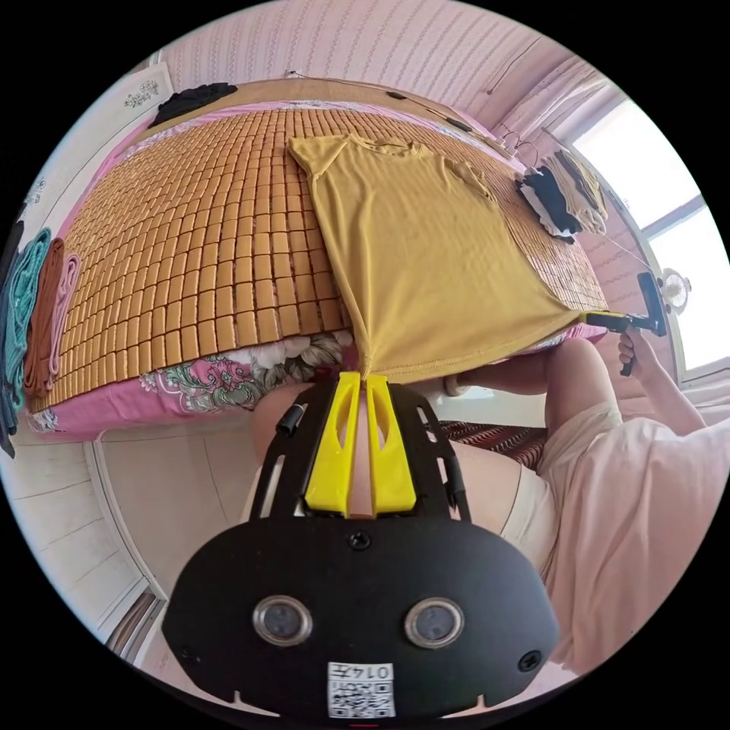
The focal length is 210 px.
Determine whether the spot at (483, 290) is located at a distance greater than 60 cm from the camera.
No
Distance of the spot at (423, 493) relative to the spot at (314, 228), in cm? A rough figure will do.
33
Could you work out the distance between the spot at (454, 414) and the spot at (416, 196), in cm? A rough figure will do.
82
